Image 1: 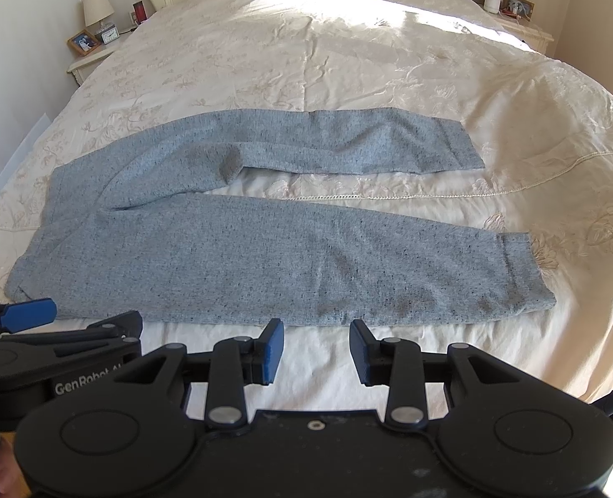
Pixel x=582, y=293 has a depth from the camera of 11.7 inches.
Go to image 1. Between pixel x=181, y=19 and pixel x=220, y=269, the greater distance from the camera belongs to pixel x=181, y=19.
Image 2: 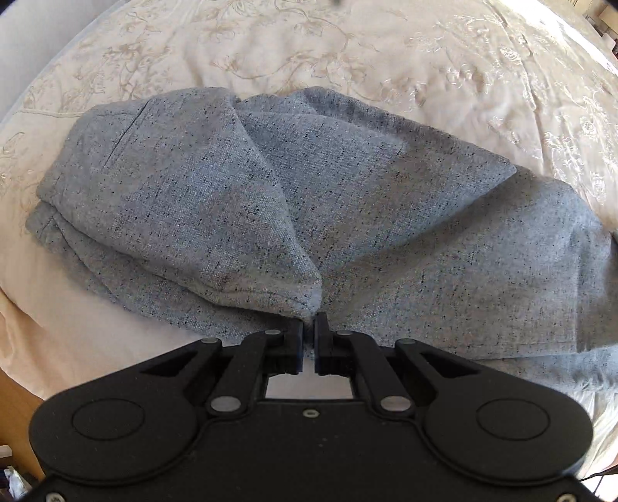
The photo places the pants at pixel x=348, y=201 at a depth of 7.7 inches.
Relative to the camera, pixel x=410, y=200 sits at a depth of 7.4 inches.
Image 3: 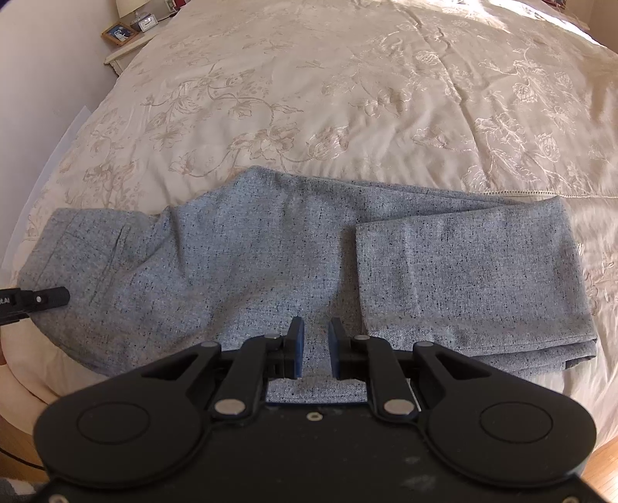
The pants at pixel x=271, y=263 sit 10.2 inches from the camera.
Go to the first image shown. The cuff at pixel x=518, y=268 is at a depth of 13.3 inches.
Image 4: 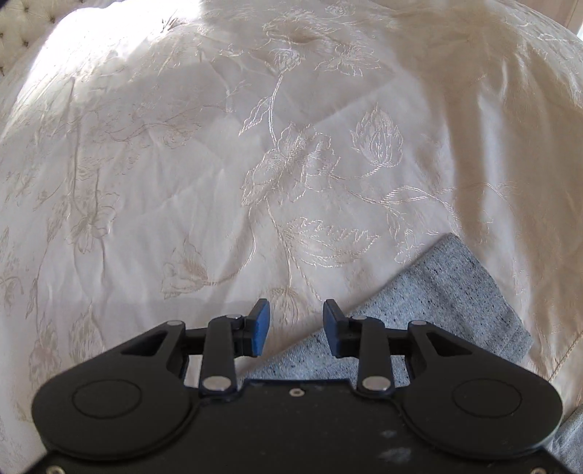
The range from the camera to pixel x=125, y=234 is 7.9 inches.
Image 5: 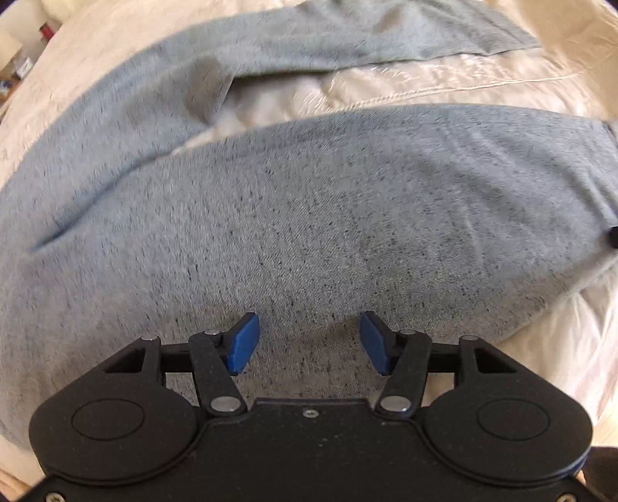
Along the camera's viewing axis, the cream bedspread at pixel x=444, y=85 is 7.8 inches out.
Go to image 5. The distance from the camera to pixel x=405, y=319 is 5.5 inches.
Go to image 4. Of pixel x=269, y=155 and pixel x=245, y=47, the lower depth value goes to pixel x=269, y=155.
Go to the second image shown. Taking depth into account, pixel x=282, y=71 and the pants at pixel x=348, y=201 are 7.3 inches apart.
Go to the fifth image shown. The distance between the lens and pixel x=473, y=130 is 6.8 inches.
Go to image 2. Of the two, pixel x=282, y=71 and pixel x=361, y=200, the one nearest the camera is pixel x=361, y=200.
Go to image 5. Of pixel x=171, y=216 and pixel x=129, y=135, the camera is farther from pixel x=129, y=135.
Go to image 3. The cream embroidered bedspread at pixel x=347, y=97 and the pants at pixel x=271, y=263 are 10.5 inches apart.
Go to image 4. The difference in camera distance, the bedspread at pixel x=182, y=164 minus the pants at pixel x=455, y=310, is 1.8 inches.
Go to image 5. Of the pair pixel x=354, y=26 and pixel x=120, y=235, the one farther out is pixel x=354, y=26.
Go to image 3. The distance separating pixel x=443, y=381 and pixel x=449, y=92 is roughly 16.7 inches.
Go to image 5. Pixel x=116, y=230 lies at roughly 6.8 inches from the camera.
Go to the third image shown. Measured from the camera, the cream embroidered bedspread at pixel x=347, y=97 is 14.3 inches away.
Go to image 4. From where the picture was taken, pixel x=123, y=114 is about 10.3 inches away.
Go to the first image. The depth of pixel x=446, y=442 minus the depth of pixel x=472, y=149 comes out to -16.5 inches.
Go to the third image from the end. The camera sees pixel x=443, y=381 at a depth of 2.5 inches.
